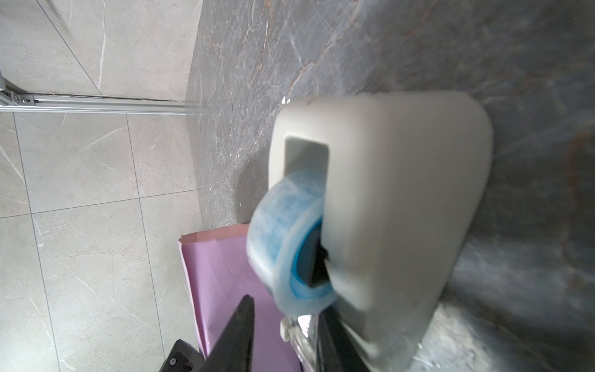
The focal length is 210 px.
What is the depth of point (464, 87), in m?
0.066
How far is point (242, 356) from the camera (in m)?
0.073
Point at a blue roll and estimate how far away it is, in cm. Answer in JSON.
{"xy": [286, 225], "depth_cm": 5.9}
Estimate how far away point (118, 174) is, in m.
0.676
